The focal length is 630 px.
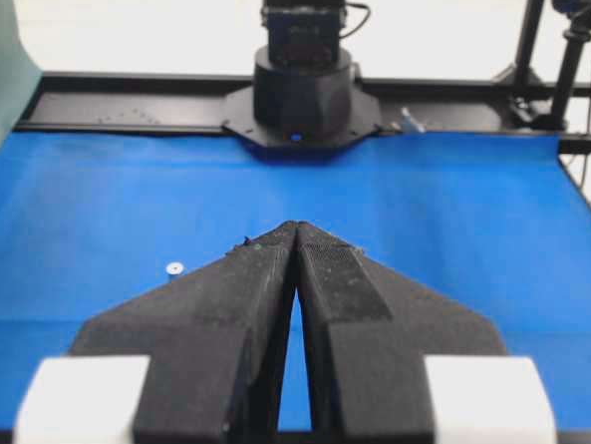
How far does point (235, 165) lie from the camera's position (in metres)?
0.703

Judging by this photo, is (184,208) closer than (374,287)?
No

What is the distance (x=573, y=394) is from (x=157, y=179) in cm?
44.1

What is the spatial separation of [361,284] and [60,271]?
51.1 cm

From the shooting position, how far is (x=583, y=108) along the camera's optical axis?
0.886m

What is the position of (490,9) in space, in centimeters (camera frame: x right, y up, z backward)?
(99.1, 107.8, -320.9)

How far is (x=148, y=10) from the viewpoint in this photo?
10.055ft

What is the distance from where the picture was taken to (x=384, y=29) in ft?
9.813

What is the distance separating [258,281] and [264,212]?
1.801 feet

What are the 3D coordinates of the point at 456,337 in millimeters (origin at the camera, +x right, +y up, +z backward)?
(16, -11, -62)

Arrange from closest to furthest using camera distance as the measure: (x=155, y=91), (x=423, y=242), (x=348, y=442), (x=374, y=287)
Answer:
(x=348, y=442) → (x=374, y=287) → (x=423, y=242) → (x=155, y=91)

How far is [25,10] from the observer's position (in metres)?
2.906

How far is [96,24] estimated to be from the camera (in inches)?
113.37

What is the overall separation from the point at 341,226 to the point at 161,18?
266.3 centimetres

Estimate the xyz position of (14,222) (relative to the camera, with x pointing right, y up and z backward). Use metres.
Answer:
(-0.267, 0.000, -0.598)

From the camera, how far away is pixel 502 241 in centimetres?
61.0

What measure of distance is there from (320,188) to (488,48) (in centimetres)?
242.4

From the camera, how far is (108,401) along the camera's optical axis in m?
0.053

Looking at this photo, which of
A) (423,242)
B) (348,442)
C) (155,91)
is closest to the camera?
(348,442)

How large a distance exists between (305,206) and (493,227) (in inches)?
7.36

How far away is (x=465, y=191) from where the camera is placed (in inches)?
26.69

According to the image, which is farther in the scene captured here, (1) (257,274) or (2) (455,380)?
(1) (257,274)

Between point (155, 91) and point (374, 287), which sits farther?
point (155, 91)
